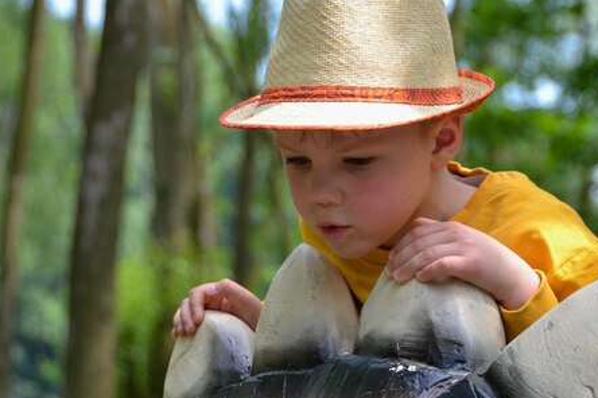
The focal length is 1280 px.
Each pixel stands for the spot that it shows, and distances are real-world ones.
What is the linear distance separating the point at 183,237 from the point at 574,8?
4.35 metres

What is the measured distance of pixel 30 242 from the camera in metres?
27.3

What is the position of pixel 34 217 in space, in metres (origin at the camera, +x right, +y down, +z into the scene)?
(-5.01, 0.35, 24.38)

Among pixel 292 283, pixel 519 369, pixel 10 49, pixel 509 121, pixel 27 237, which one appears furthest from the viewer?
pixel 27 237

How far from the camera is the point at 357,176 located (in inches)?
71.3

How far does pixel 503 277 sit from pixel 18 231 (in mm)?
10359

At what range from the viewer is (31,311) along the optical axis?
3316 centimetres

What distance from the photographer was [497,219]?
1884 mm

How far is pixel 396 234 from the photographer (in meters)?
1.95

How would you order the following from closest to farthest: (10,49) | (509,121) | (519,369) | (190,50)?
(519,369), (509,121), (190,50), (10,49)

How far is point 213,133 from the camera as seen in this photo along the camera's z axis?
17350mm

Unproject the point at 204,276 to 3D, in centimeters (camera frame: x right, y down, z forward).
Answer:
(-76, 62, 1021)

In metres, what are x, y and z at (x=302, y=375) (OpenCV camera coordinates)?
(0.00, 0.24, 1.73)

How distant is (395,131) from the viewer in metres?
1.83

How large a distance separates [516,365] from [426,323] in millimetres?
142

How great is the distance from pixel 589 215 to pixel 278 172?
7.89 feet

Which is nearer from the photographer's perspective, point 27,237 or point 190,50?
point 190,50

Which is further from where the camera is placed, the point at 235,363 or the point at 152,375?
the point at 152,375

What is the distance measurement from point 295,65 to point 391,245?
0.33 m

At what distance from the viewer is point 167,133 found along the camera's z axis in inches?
530

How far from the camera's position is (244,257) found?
10.2 m

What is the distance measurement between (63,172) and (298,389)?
22.5 meters

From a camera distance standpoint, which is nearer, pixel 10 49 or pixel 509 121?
pixel 509 121
